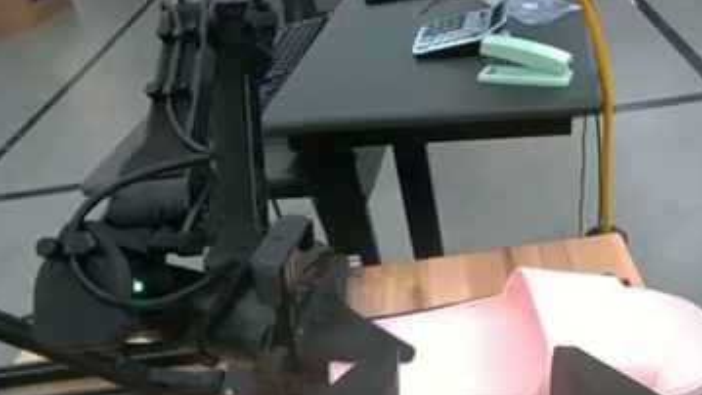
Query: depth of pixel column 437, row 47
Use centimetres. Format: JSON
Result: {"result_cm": 96.0}
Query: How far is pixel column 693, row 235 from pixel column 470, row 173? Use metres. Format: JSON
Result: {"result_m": 0.887}
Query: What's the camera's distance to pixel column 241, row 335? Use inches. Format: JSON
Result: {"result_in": 16.4}
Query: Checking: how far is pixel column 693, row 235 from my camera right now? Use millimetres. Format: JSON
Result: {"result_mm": 2052}
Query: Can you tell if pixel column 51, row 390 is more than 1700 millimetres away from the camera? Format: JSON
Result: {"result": false}
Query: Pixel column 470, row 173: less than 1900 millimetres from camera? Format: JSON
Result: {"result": false}
